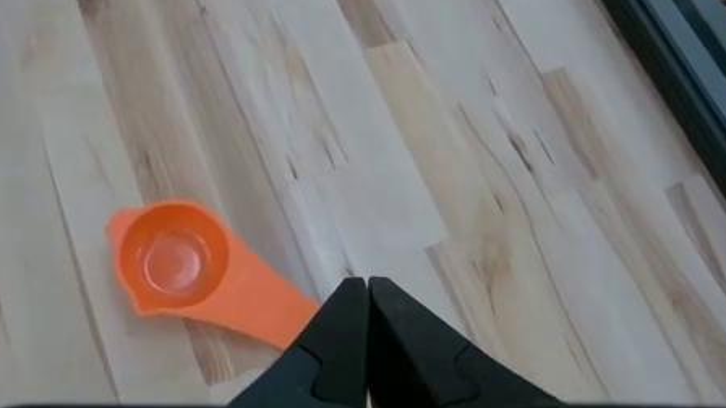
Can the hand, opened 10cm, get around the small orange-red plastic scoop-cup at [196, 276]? Yes
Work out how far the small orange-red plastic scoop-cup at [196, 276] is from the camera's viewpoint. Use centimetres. 29.5cm
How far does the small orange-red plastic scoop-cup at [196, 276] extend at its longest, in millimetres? 102mm
